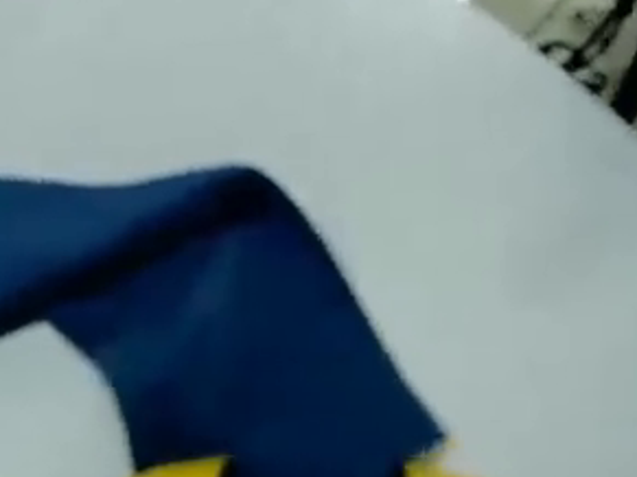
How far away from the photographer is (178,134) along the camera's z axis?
22.1cm

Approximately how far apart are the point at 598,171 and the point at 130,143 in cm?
23.9

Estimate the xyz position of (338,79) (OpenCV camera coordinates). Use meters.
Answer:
(0.011, -0.089, 0.248)

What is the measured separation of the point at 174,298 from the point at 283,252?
42 millimetres

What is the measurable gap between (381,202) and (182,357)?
10.0cm

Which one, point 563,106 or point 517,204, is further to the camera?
point 563,106

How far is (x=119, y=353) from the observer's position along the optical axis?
0.14 metres

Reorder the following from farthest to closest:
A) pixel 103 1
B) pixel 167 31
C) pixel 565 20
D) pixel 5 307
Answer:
pixel 565 20
pixel 103 1
pixel 167 31
pixel 5 307

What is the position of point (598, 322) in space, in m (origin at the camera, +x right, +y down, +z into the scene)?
(0.106, 0.031, 0.149)

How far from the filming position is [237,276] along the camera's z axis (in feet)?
0.51

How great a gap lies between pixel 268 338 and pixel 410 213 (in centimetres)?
7.9

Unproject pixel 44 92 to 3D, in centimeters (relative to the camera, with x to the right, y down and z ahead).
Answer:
(-18.5, -10.1, 26.1)

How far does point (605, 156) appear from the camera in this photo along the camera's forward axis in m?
0.21

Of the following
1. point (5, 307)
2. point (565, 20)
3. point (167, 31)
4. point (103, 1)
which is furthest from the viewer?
point (565, 20)

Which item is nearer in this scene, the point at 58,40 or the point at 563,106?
the point at 563,106

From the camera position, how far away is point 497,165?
0.663 feet

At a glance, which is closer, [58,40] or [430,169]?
[430,169]

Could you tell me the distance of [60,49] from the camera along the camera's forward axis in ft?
1.00

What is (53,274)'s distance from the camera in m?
0.15

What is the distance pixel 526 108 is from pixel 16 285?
26.7 cm

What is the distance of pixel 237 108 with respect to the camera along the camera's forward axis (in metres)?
0.23

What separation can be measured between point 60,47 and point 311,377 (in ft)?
1.10

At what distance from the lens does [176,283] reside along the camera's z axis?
0.515 feet
